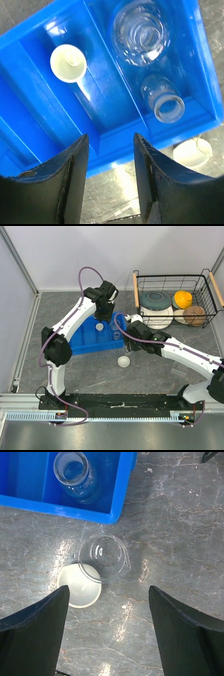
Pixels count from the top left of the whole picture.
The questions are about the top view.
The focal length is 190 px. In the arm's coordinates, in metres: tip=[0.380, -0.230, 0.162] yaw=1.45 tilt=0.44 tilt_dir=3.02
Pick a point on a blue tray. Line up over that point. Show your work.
Blue tray: pixel (205, 71)
Where the gripper would land: (111, 85)
Gap right in the picture ≈ 0.100 m
Gap up in the picture ≈ 0.038 m
Picture right, in the arm's axes = (cos(yaw), sin(yaw)) = (cos(1.45), sin(1.45)) = (0.121, 0.993)
Picture up, in the arm's axes = (-sin(yaw), cos(yaw)) = (-0.993, 0.121)
Move = gap right × picture right + gap up × picture up = 0.100 × (0.121, 0.993) + 0.038 × (-0.993, 0.121) = (-0.026, 0.104) m
Goal = tip + move = (0.380, -0.230) + (-0.026, 0.104) = (0.354, -0.126) m
Length of the move = √((-0.026)² + 0.104²) = 0.107 m
Already lined up (within 0.02 m)? 0.107 ≥ 0.02, so no
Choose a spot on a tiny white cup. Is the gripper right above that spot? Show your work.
Tiny white cup: pixel (69, 63)
Where the gripper would land: (111, 85)
Gap right in the picture ≈ -0.059 m
Gap up in the picture ≈ 0.036 m
Picture right, in the arm's axes = (cos(yaw), sin(yaw)) = (cos(1.45), sin(1.45)) = (0.121, 0.993)
Picture up, in the arm's axes = (-sin(yaw), cos(yaw)) = (-0.993, 0.121)
Move = gap right × picture right + gap up × picture up = -0.059 × (0.121, 0.993) + 0.036 × (-0.993, 0.121) = (-0.043, -0.054) m
Goal = tip + move = (0.380, -0.230) + (-0.043, -0.054) = (0.337, -0.284) m
Length of the move = √((-0.043)² + (-0.054)²) = 0.069 m
Lined up (within 0.02 m)? 0.069 ≥ 0.02, so no
